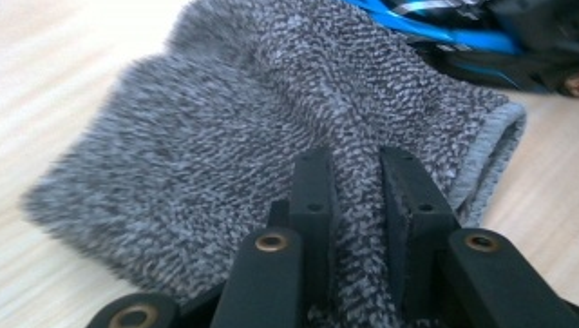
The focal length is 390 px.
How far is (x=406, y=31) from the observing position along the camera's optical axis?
0.471 feet

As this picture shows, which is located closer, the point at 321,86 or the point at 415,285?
the point at 415,285

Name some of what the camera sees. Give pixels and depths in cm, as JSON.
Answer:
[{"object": "grey sock", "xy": [277, 109], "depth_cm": 10.2}]

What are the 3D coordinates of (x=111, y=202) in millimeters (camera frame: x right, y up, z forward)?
(-40, -9, 91)

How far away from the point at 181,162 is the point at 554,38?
132 mm

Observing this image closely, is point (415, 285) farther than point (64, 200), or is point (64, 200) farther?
point (64, 200)

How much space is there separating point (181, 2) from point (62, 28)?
0.176 ft

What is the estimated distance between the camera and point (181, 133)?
9.9 cm

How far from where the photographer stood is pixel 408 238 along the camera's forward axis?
0.068 meters

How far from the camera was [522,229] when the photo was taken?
0.434 ft

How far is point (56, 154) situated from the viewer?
5.97 inches

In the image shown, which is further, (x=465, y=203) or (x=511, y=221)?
(x=511, y=221)

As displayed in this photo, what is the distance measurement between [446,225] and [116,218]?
0.227ft

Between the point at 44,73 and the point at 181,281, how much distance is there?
5.16 inches

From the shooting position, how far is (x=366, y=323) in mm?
73

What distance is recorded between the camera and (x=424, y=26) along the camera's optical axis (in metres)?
0.144

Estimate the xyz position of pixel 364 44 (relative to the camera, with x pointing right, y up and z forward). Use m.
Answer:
(0.021, 0.033, 0.105)

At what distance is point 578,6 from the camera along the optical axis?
4.62 inches
